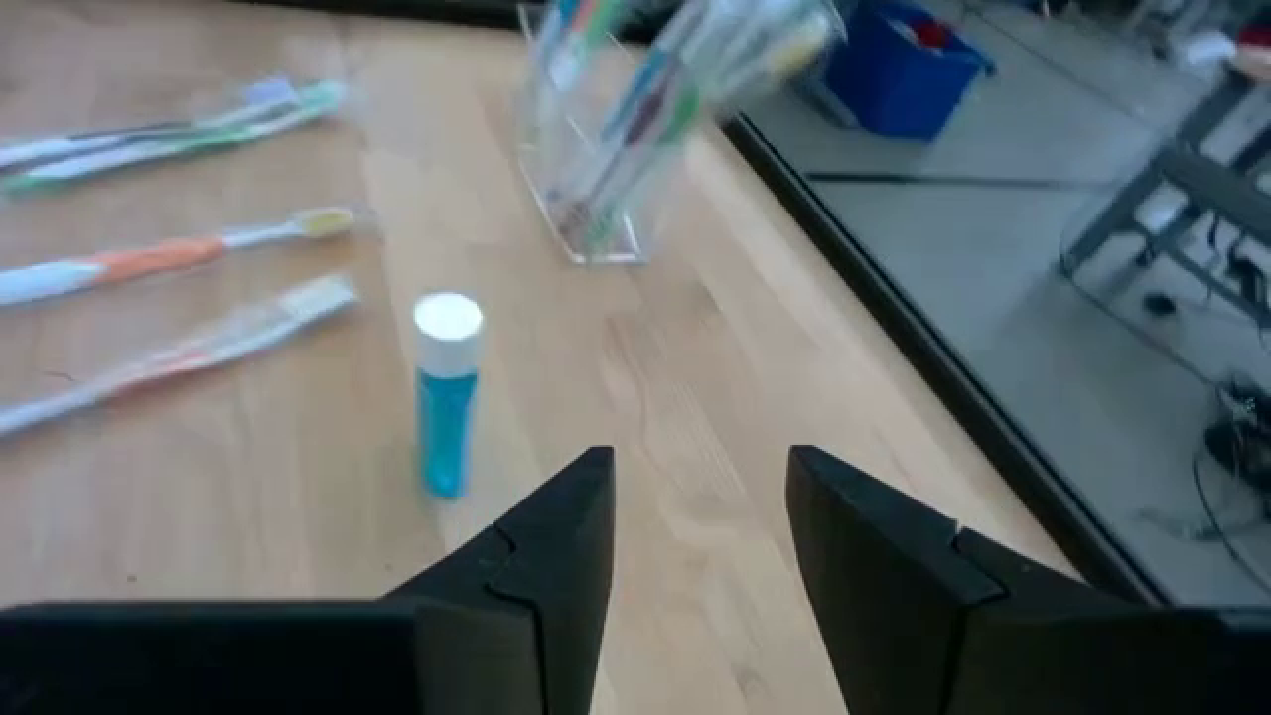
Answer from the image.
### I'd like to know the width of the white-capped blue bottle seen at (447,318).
2.0 centimeters.

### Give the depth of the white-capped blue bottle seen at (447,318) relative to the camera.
21.2 centimeters.

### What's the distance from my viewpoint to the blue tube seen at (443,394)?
22.4 centimeters.

